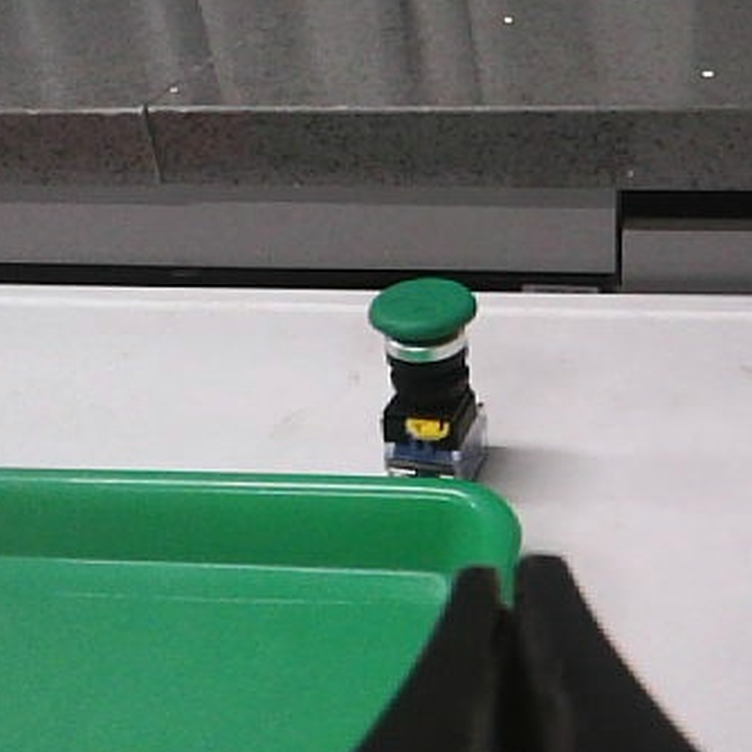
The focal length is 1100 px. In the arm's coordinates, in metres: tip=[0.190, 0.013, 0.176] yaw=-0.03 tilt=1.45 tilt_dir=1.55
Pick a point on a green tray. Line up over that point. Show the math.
Green tray: at (75, 685)
Spot straight below the gripper: below the picture
Gap right in the picture: about -0.142 m
Gap up in the picture: about 0.164 m
Picture right, in the arm's axes = (cos(yaw), sin(yaw)) = (cos(-0.03), sin(-0.03)) = (1.000, -0.030)
Picture up, in the arm's axes = (-sin(yaw), cos(yaw)) = (0.030, 1.000)
Move = gap right * picture right + gap up * picture up = -0.142 * (1.000, -0.030) + 0.164 * (0.030, 1.000) = (-0.137, 0.168) m
Goal = tip + move = (0.190, 0.013) + (-0.137, 0.168) = (0.053, 0.181) m
Distance to move = sqrt((-0.137)^2 + 0.168^2) = 0.217 m
Lined up to begin with (within 0.02 m)? 0.217 >= 0.02, so no
